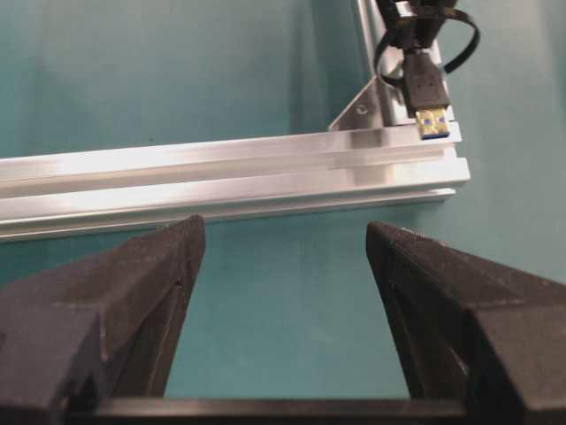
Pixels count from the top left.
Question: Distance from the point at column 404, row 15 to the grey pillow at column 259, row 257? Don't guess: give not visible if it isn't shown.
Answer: not visible

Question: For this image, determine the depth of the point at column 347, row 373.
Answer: about 25 centimeters

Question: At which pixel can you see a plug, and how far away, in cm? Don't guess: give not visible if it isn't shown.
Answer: column 426, row 88, 24 centimeters

